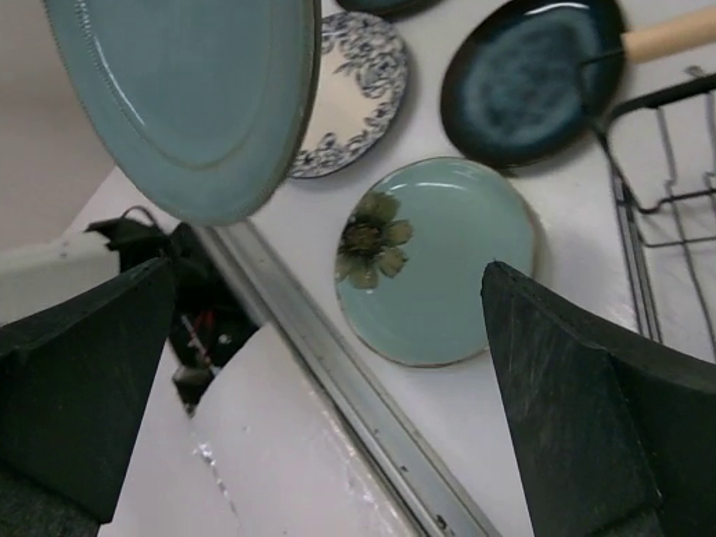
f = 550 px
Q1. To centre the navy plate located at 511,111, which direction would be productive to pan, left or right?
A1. right

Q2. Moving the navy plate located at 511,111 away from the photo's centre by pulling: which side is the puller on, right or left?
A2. right

